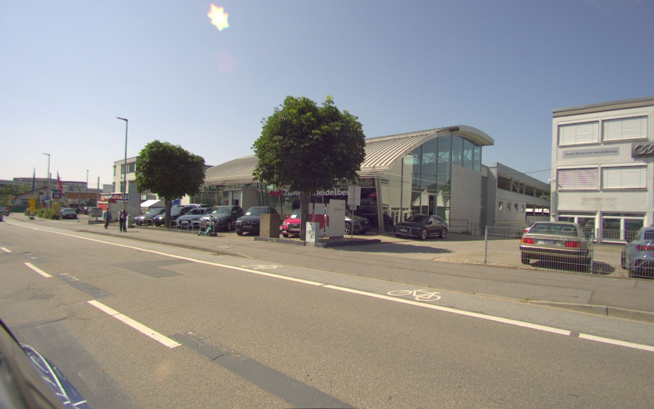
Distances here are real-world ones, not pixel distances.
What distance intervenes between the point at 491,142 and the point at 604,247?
32580mm

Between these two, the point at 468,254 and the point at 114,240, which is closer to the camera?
the point at 468,254

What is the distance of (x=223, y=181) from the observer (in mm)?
33572

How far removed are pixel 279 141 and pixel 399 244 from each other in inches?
303

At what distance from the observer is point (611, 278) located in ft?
25.7

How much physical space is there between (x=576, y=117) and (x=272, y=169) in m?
21.4

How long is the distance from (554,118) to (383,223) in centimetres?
1433

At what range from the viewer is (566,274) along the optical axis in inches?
329

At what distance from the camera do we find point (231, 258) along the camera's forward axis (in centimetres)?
1236

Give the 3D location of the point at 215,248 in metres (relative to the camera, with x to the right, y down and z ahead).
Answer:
(-4.52, 1.86, 14.39)

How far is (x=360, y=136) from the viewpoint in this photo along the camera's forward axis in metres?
16.0

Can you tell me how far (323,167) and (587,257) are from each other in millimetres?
9449

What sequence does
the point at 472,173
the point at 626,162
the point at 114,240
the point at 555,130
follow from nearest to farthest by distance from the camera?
the point at 114,240
the point at 626,162
the point at 555,130
the point at 472,173

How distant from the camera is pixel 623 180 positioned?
70.8ft

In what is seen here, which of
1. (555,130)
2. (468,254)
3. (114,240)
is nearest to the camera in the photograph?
(468,254)

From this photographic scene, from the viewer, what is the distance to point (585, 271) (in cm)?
986

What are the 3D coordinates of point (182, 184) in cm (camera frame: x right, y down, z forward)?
(-1025, -134, 2494)

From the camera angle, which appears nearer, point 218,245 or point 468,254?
point 468,254

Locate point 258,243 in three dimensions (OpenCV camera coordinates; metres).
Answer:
(-2.96, 1.80, 15.82)

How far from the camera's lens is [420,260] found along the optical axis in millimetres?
10926

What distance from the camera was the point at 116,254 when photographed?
11991 mm

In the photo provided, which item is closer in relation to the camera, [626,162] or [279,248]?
[279,248]

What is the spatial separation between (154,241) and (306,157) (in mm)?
9517
